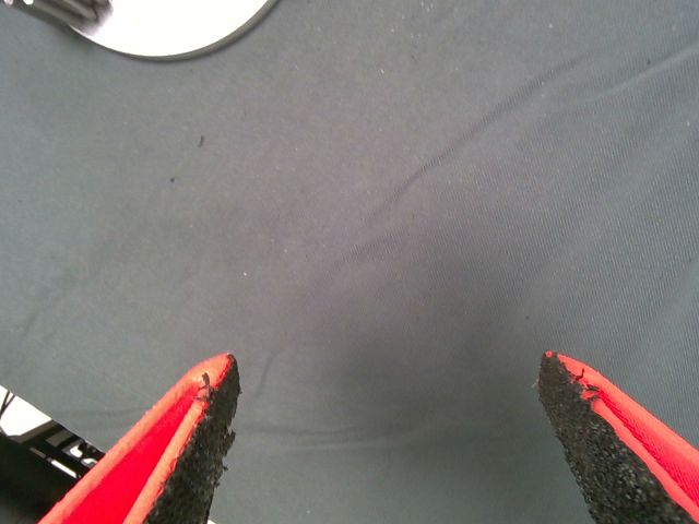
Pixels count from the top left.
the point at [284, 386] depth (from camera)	21.2 cm
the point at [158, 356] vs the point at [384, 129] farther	the point at [158, 356]
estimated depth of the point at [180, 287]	20.6 cm
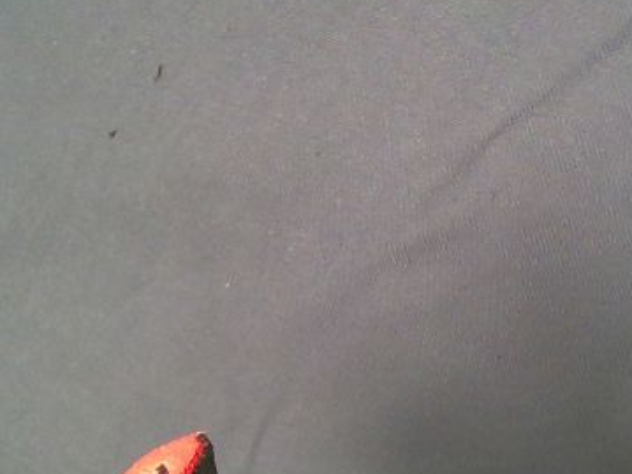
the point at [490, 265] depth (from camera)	19.4 cm
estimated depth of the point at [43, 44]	21.2 cm
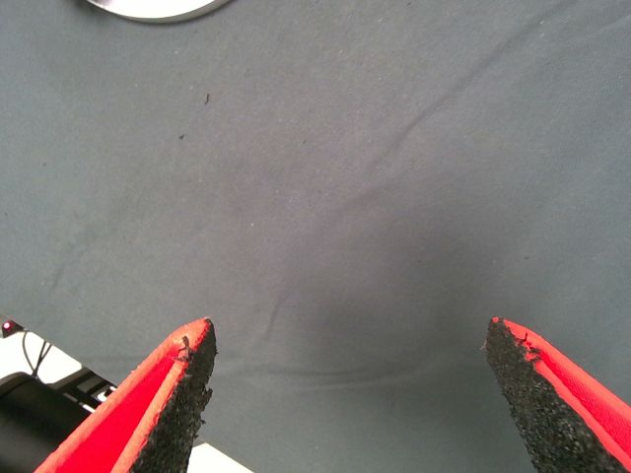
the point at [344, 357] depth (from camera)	20.4 cm
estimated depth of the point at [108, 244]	20.7 cm
